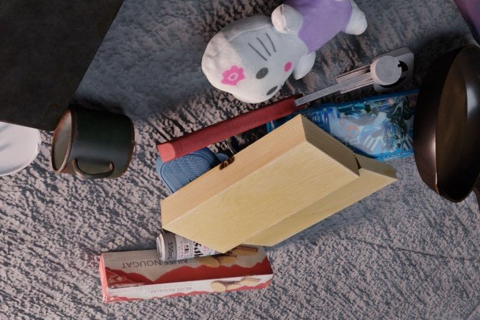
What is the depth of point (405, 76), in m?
0.918
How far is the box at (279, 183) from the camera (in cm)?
90.2
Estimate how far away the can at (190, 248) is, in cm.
100.9
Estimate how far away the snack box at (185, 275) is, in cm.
102.5
